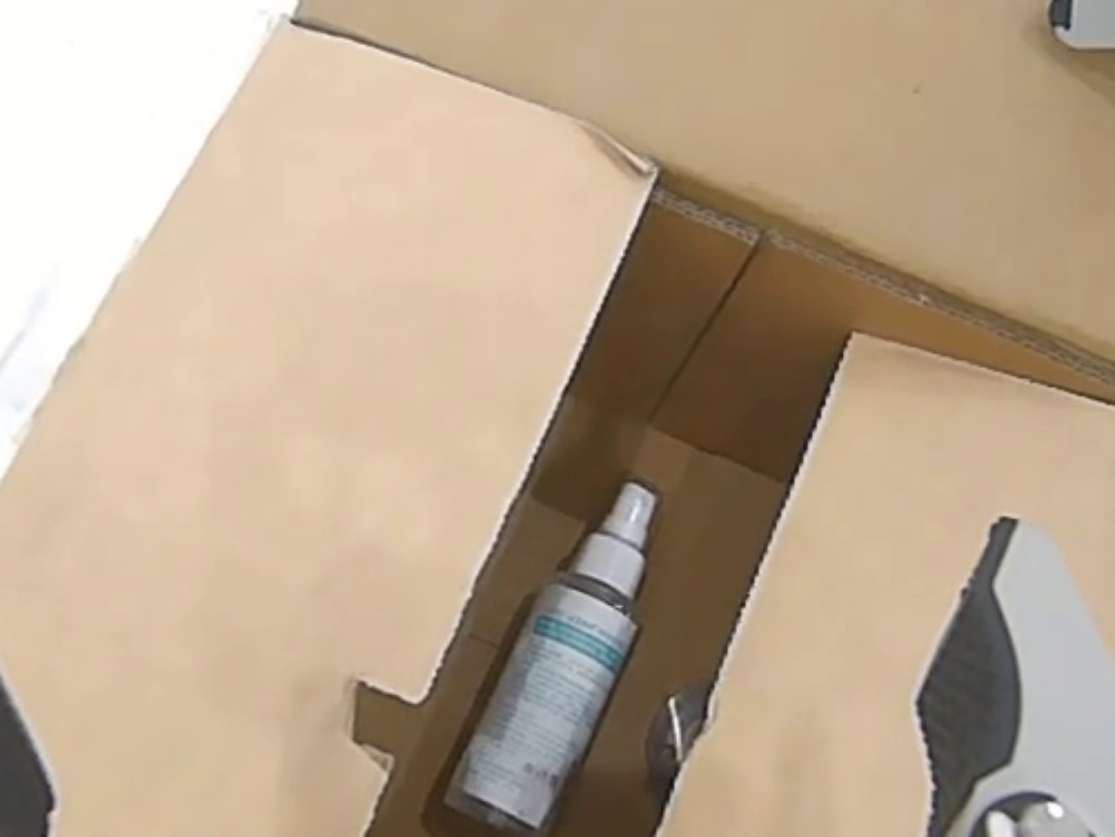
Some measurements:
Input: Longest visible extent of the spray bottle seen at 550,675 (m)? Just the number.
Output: 0.135
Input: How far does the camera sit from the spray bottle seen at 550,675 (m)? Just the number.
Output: 0.372
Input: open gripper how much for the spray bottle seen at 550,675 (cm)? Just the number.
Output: 3.8
